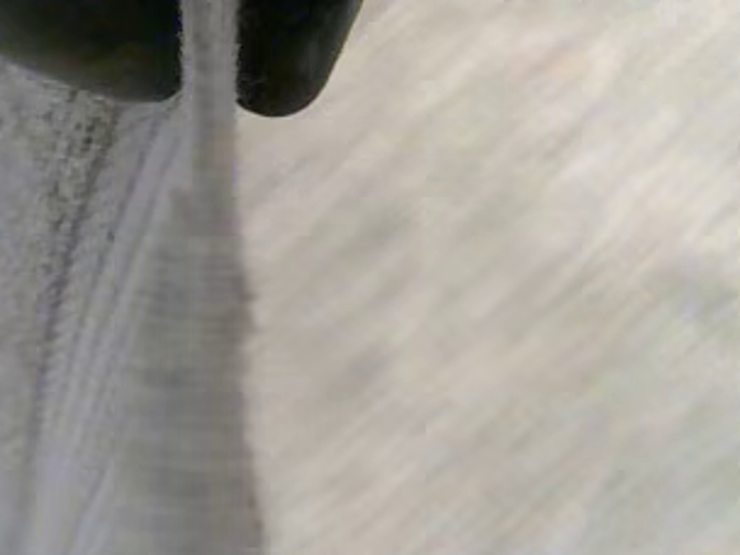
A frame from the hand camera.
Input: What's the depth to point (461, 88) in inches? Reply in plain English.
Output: The depth is 23.4 inches.
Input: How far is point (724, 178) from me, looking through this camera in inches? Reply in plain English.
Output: Somewhere near 22.4 inches.
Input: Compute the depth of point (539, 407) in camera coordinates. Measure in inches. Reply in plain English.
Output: Maybe 21.9 inches.
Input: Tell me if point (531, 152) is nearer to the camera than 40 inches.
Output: Yes
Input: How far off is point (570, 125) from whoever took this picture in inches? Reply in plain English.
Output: Estimated at 23.0 inches.
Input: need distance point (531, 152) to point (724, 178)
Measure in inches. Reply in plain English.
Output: They're about 4.2 inches apart.
